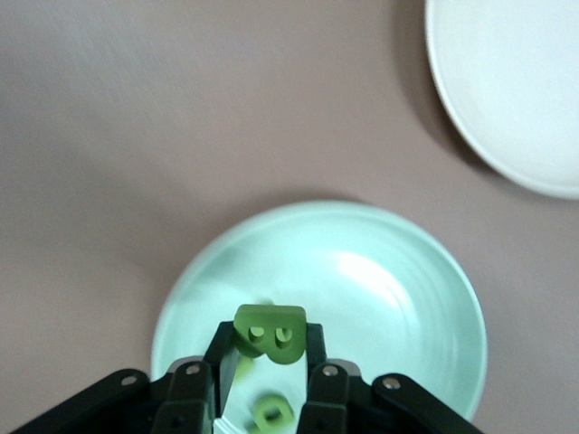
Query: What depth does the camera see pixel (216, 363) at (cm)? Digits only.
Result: 12.8
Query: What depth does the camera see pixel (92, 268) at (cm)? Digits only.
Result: 21.2
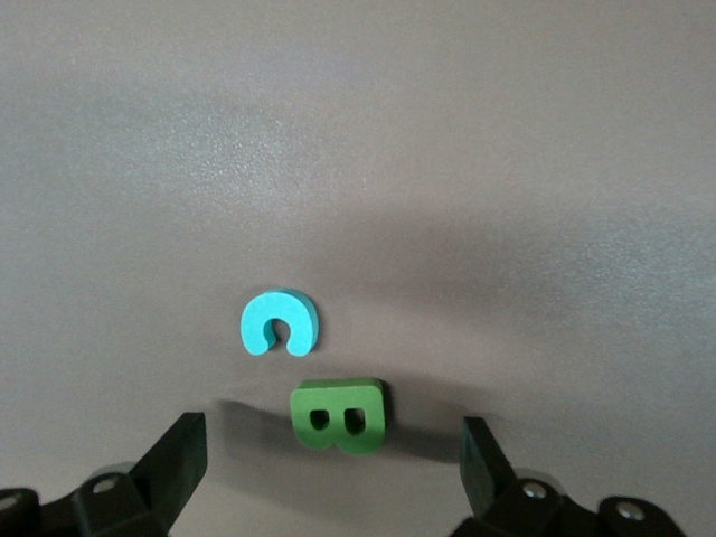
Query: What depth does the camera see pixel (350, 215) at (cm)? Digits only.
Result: 14.2
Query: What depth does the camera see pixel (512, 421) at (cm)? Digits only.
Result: 14.7
